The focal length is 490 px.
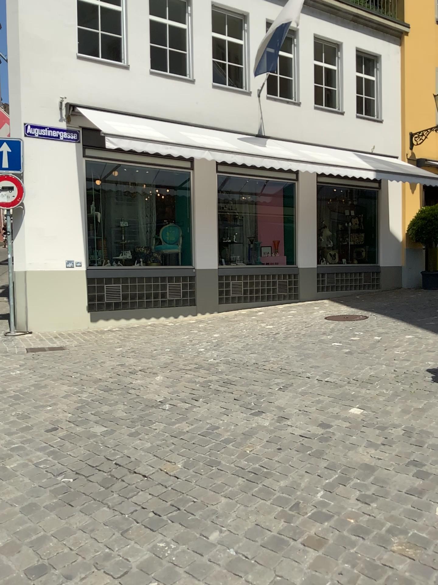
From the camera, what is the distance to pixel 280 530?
7.48 feet

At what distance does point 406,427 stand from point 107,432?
7.13ft

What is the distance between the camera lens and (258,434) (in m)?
3.42

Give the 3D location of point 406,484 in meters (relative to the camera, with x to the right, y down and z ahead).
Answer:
(1.03, 1.07, 2.70)

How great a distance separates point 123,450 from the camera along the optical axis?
10.5 feet

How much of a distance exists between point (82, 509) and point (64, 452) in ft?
2.55

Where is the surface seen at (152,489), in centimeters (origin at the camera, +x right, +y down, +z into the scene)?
(-37, 109, 267)

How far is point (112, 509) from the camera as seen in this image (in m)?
2.47

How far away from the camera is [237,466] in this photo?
2.94 meters

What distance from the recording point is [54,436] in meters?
3.45

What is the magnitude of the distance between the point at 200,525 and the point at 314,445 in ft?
3.78

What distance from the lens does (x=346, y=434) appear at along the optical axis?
11.2 feet

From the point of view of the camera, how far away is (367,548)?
214 cm

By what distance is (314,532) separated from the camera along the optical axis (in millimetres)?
2256

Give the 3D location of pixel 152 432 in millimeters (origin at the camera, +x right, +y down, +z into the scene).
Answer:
(-486, 1022, 3520)
